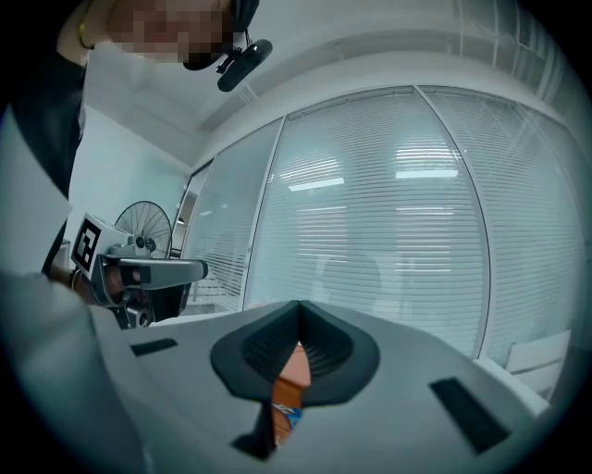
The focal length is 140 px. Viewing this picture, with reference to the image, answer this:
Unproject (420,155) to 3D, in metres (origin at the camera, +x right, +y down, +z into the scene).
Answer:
(0.534, -0.349, 0.458)

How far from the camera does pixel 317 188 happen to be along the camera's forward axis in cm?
66.6

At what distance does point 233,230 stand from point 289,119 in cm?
100.1

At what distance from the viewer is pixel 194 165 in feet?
6.26

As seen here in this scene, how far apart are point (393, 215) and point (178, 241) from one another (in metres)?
2.62

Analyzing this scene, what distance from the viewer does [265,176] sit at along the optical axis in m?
0.85

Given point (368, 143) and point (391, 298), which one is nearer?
point (391, 298)

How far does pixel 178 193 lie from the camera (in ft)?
5.79

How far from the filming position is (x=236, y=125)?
149.4 centimetres

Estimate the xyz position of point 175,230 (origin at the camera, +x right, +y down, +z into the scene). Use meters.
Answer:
(-1.943, -0.051, 1.739)

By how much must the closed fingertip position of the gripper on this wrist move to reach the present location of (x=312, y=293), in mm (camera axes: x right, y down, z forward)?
(55, 193, 442)

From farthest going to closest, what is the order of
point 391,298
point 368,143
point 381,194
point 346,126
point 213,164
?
point 213,164 > point 346,126 > point 368,143 > point 381,194 > point 391,298

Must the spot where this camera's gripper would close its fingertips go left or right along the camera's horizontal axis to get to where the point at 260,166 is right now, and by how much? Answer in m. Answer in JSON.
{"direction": "left", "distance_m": 0.281}

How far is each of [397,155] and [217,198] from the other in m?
1.31

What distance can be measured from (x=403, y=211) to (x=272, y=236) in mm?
605

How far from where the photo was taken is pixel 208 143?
75.45 inches

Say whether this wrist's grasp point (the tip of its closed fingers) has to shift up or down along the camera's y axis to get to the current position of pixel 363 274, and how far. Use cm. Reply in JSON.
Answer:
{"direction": "down", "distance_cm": 9.5}

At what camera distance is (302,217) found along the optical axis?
0.66 metres

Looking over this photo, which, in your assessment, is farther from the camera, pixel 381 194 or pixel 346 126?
pixel 346 126

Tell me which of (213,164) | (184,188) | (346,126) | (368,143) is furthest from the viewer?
(184,188)

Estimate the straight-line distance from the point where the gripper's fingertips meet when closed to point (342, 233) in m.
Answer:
0.48

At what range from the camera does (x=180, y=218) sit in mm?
1810

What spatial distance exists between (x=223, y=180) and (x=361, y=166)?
114.8cm

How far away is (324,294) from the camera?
52.5 cm

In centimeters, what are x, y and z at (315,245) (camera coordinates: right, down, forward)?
(6.6, 5.0, 59.5)

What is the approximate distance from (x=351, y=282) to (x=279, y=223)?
441mm

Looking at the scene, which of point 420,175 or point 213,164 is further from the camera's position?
point 213,164
